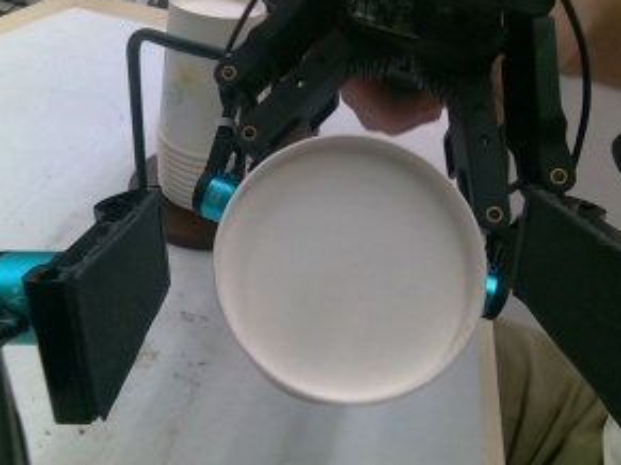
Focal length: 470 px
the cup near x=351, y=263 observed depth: 90mm
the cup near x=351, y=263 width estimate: 52mm
